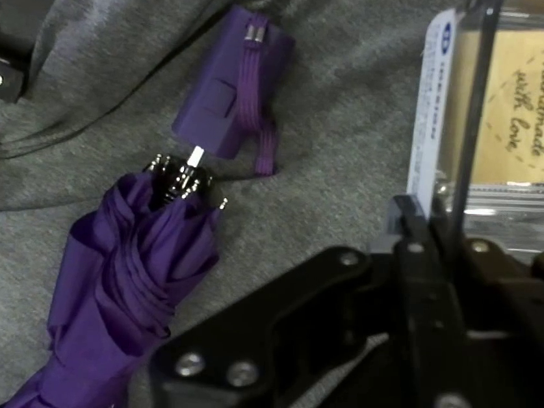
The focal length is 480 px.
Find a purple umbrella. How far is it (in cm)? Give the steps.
Pixel: (129, 259)
Edge pixels: (61, 262), (169, 330)
Span in the image = sqrt((169 - 61)**2 + (330 - 262)**2) = 128 px
Real span ~ 6.8 cm
Depth = focal length * real span / span in the image = 480 * 6.8 / 128 = 25.5 cm
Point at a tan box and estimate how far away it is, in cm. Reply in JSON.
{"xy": [539, 113], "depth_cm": 18.5}
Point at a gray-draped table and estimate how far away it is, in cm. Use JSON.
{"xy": [337, 110], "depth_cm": 28.3}
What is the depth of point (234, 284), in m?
0.31
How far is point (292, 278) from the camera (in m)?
0.11
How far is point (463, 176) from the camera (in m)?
0.14
